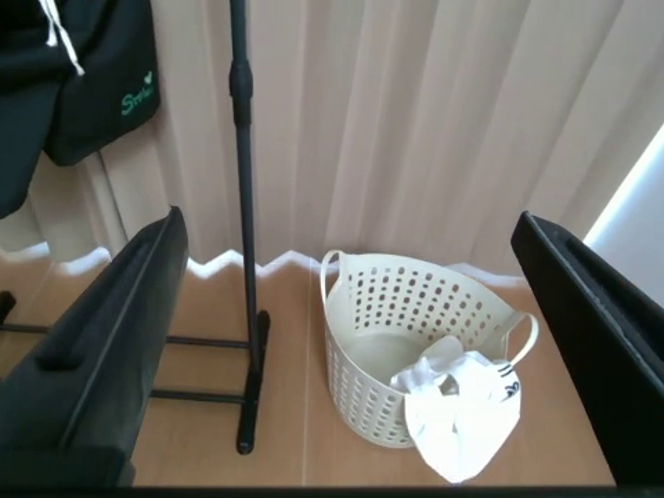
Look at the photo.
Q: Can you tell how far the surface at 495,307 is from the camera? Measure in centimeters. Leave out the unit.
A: 107.0
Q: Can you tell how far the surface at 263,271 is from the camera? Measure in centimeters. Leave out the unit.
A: 150.4
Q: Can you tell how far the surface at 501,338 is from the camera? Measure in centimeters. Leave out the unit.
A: 103.1
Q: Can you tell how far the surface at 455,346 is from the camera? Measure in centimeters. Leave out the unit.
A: 110.1
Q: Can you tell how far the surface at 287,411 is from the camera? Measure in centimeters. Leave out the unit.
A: 115.7
